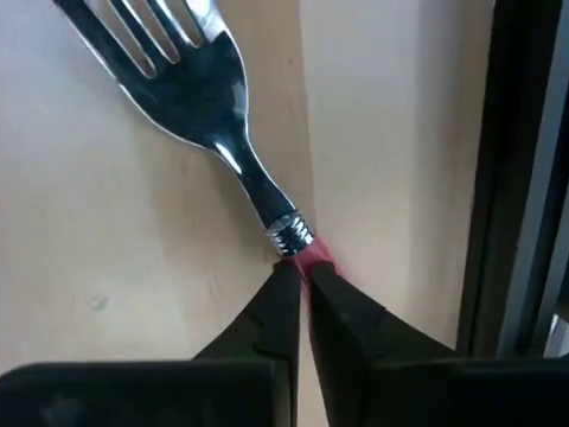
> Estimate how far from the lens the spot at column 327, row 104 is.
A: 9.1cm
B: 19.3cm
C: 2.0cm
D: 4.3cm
A
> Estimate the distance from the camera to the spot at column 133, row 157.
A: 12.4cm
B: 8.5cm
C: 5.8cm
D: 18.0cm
B
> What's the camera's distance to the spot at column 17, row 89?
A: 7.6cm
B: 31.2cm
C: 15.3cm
A
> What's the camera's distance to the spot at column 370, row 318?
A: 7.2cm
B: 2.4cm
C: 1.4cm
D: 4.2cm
A
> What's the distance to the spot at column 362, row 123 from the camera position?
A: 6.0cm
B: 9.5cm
B
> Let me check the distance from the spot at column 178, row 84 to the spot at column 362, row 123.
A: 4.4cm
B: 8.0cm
A
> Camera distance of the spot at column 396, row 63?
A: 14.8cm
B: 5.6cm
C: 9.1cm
C
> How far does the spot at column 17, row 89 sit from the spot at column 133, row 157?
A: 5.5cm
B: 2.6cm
B
